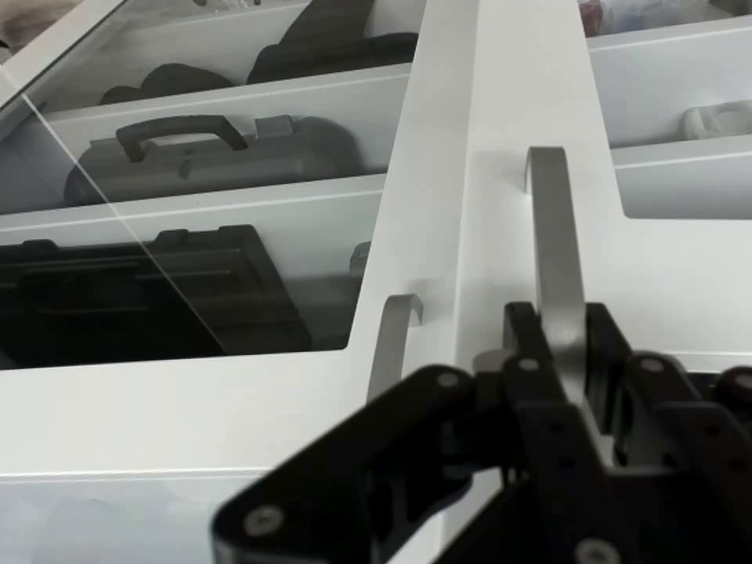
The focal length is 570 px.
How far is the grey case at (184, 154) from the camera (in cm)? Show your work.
True size ≈ 32.4 cm
Opposite edges: (81, 166), (352, 137)
Size in pixels = √((352 - 81)² + (166 - 137)²) = 273 px
Depth = focal length · true size / size in pixels = 570 · 32.4 / 273 = 67.6 cm
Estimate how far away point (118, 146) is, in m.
0.68
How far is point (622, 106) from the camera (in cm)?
62.7
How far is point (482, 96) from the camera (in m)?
0.28
